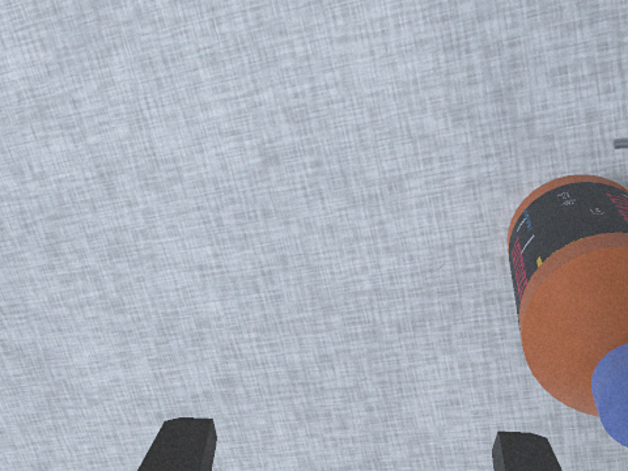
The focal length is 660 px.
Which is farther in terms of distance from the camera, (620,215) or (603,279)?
(620,215)

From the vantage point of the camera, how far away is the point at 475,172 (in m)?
0.32

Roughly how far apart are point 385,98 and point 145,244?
15.8 centimetres

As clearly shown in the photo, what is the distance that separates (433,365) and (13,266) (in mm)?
254

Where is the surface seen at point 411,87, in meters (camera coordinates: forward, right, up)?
(0.316, 0.047, 0.072)

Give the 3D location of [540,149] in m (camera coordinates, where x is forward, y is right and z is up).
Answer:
(0.312, 0.109, 0.041)

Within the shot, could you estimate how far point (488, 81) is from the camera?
307mm

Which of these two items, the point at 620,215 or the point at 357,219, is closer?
the point at 620,215

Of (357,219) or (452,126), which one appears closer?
(452,126)

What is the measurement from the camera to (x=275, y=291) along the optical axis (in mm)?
368

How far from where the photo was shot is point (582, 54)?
294 millimetres

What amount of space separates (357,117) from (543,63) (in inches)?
3.56

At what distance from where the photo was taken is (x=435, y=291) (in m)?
0.35

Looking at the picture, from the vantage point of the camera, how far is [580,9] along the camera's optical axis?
0.29m

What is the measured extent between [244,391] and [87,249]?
12.3 cm

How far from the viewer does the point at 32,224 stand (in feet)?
1.28

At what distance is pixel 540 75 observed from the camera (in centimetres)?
30.1
